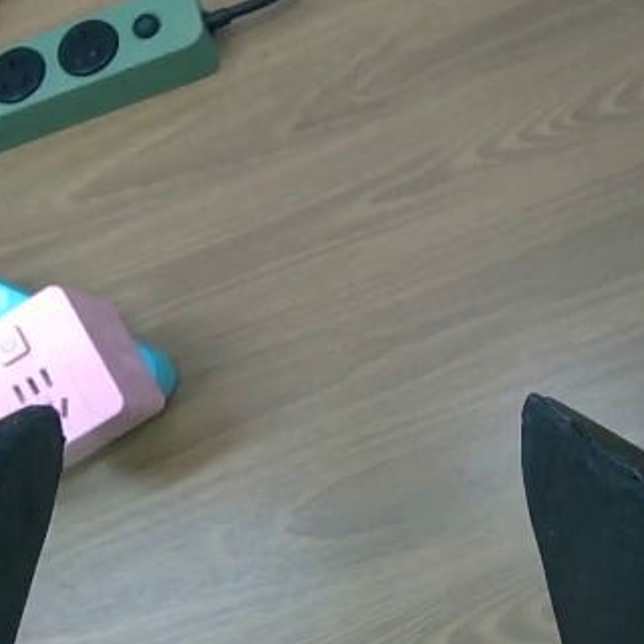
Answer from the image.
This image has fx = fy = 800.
How far am I from the power strip at [131, 51], measured at the fingertips?
a) 18.8 cm b) 34.4 cm c) 10.2 cm d) 5.6 cm
=> b)
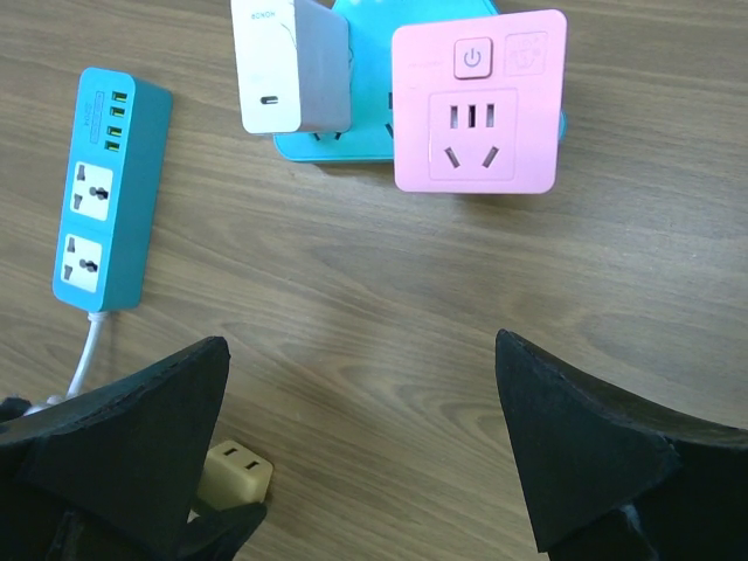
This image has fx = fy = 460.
How far am I from the white charger at [289, 41], measured at the fingertips?
a) 8.2 cm b) 5.5 cm c) 12.2 cm
=> c)
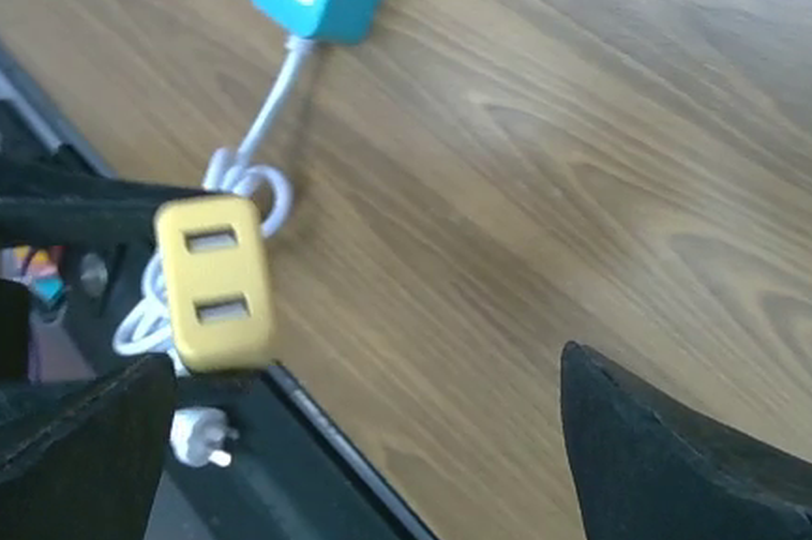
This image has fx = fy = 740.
How far am I from the yellow plug at [210, 240], measured at the fingertips?
a) 25.4 cm b) 6.1 cm c) 3.0 cm d) 12.5 cm
=> b)
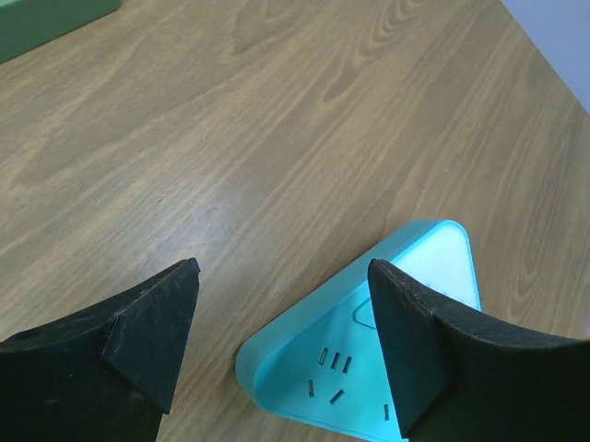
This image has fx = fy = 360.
How far am I from the teal triangular socket block at [312, 367], measured at the fingertips?
a) 1.0 cm b) 4.6 cm c) 2.2 cm
=> b)
